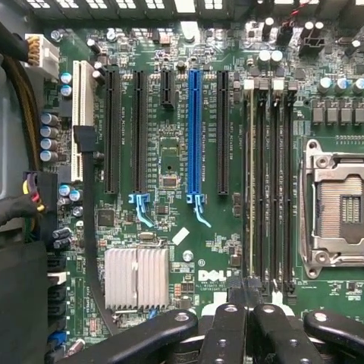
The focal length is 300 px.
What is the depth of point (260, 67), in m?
0.226
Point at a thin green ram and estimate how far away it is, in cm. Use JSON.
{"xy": [251, 190], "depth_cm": 22.0}
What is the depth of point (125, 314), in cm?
22.1
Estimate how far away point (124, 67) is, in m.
0.225
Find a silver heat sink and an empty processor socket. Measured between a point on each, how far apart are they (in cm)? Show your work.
Silver heat sink: pixel (135, 277), depth ≈ 21.5 cm
Empty processor socket: pixel (353, 205), depth ≈ 22.2 cm
Difference in the image plane ≈ 16.8 cm
Depth difference = 22.2 - 21.5 = 0.7 cm
Total distance = √(difference in the image plane² + depth difference²) = √(16.8² + 0.7²) = 16.8 cm
